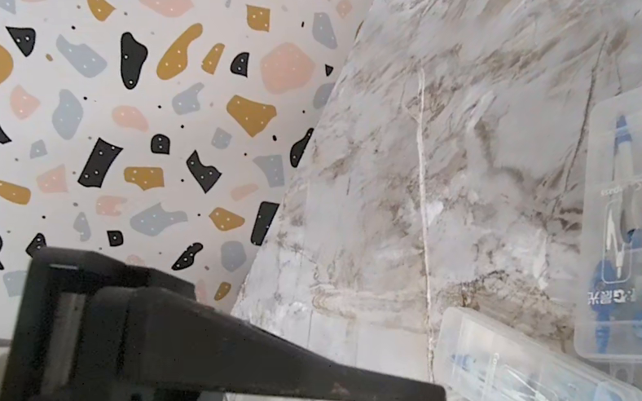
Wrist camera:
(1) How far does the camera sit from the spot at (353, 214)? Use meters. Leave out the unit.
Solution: 0.481
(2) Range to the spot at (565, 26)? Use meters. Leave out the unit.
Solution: 0.333
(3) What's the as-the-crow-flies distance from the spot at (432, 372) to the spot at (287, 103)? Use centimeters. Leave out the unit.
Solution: 41.2
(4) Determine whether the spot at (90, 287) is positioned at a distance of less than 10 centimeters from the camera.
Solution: no
